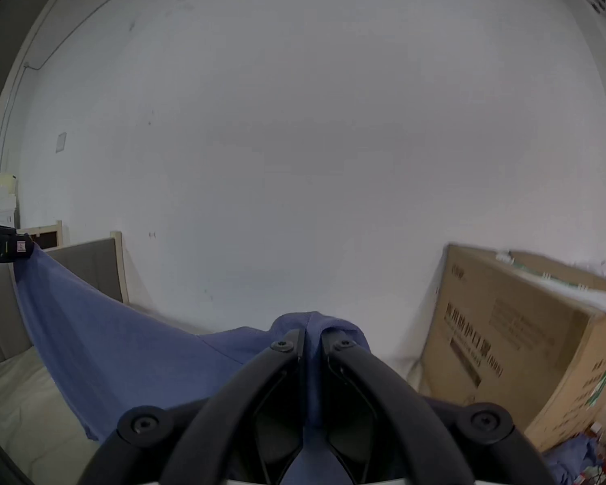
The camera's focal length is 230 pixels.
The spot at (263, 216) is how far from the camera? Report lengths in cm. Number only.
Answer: 84.7
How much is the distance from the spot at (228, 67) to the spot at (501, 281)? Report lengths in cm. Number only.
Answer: 121.8
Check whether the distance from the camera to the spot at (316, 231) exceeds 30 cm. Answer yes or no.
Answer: Yes.
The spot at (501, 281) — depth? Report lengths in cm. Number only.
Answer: 39.2
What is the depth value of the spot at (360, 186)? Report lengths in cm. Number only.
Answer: 76.1
